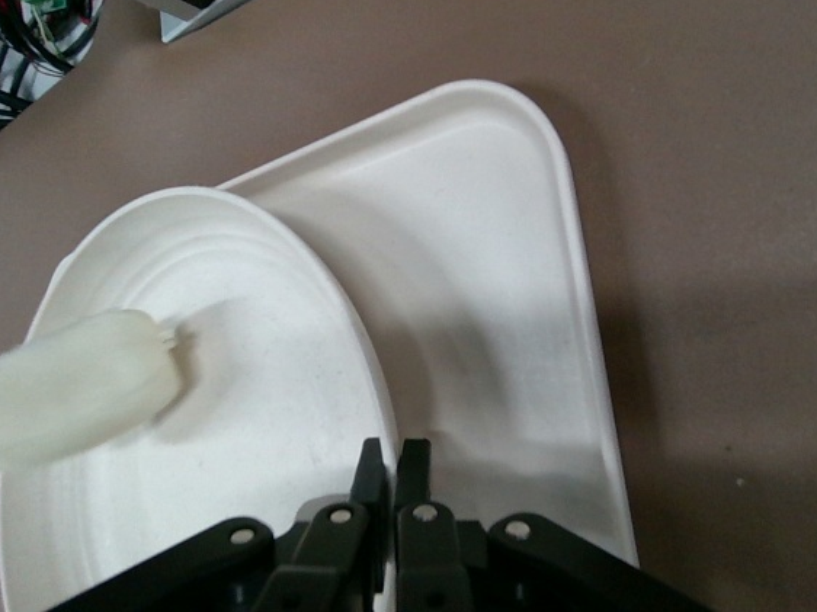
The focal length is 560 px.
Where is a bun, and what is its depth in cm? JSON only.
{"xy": [67, 387], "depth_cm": 19.2}
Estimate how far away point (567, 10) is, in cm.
15.7
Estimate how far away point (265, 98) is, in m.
0.229
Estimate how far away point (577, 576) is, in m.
0.095
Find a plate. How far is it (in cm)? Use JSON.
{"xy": [242, 496], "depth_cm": 20.5}
